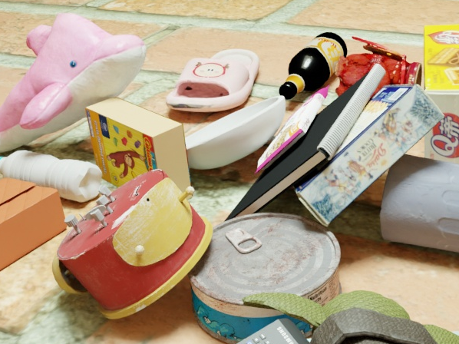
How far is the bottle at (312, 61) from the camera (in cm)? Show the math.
Edge pixels: (281, 95), (340, 37)
Real span across the view ≈ 12.1 cm
Apparent span = √((340 − 281)² + (95 − 37)²) = 83 px
Focal length ≈ 700 px
Distance = focal length × real span ÷ apparent span = 700 × 12.1 ÷ 83 = 102.0 cm
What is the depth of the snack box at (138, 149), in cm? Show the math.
Edge pixels: (91, 143), (185, 143)
Real span across the view ≈ 10.4 cm
Apparent span = 185 − 91 = 94 px
Distance = focal length × real span ÷ apparent span = 700 × 10.4 ÷ 94 = 77.4 cm
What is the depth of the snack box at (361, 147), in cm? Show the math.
Edge pixels: (302, 204), (425, 91)
Real span across the view ≈ 16.1 cm
Apparent span = √((425 − 302)² + (204 − 91)²) = 167 px
Distance = focal length × real span ÷ apparent span = 700 × 16.1 ÷ 167 = 67.5 cm
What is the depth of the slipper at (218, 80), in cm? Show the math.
Edge pixels: (166, 104), (257, 56)
Real span across the view ≈ 14.9 cm
Apparent span = √((257 − 166)² + (104 − 56)²) = 103 px
Distance = focal length × real span ÷ apparent span = 700 × 14.9 ÷ 103 = 101.3 cm
